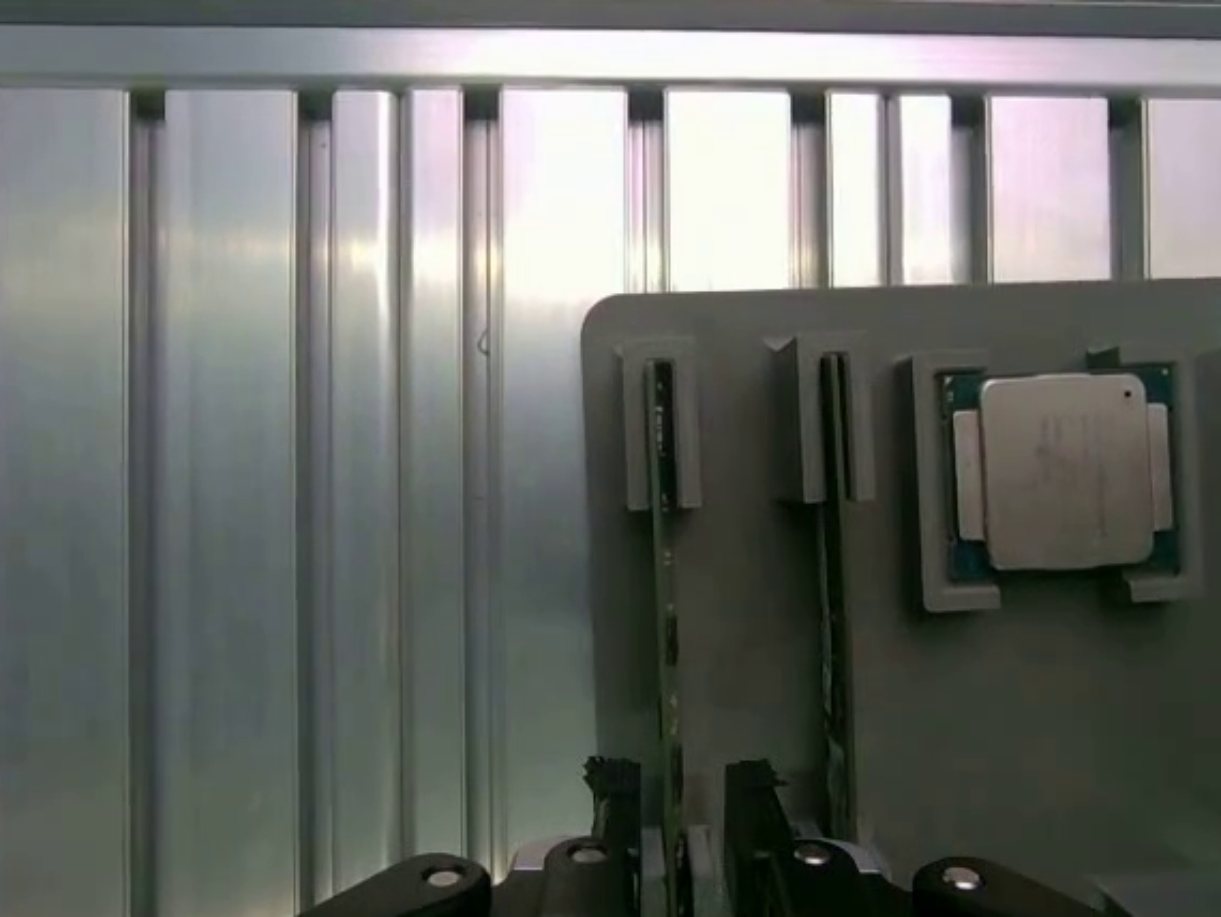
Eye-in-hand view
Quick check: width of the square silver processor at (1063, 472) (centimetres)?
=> 3.7 cm.
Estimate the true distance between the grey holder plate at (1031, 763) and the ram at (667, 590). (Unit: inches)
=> 3.8 in.
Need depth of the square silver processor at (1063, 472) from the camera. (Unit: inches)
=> 7.2 in.
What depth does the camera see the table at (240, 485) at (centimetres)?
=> 19.7 cm.
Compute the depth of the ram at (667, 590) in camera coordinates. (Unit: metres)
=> 0.182 m.
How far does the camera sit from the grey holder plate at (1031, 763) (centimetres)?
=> 19.6 cm.
